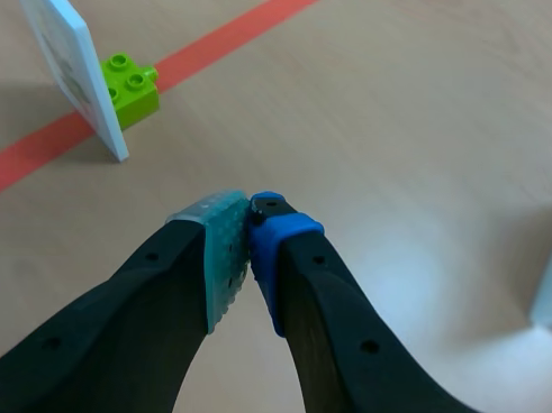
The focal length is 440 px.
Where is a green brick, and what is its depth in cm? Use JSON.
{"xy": [130, 83], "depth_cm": 23.4}
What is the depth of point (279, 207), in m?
0.120
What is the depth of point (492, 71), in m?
0.300
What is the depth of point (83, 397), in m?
0.066
